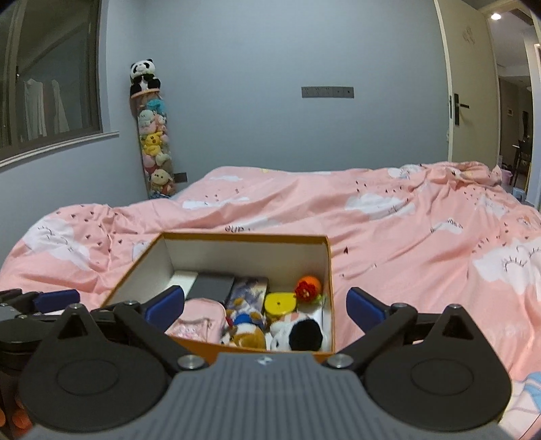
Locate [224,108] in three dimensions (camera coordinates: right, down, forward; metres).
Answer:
(-0.350, -1.011, 1.955)

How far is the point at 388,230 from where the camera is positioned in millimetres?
597

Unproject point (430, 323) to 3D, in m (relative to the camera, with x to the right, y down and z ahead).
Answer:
(0.060, 0.035, 0.074)

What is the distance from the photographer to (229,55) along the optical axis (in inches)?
69.24

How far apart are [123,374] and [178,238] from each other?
1.352 ft

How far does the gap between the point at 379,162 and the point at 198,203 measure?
65.76 inches

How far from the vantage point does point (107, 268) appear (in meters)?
0.514

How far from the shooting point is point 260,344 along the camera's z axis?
0.285m

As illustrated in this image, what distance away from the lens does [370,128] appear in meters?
1.823

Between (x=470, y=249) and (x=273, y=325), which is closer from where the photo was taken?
(x=273, y=325)

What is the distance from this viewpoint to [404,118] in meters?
1.703

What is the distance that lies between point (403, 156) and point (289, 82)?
1122 mm

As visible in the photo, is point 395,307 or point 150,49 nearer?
point 395,307

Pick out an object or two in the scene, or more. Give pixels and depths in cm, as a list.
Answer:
- pink quilt [405, 237]: 55.3 cm
- small pink backpack [198, 323]: 32.5 cm
- dark grey case [211, 288]: 42.1 cm
- orange box [135, 270]: 35.8 cm
- yellow toy [278, 304]: 39.8 cm
- black ear [298, 333]: 25.6 cm

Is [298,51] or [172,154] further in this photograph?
[172,154]

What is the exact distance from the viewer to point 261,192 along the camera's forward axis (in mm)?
767

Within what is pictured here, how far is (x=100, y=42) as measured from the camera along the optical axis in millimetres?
1302

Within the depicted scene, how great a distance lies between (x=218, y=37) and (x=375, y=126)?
1.533 m
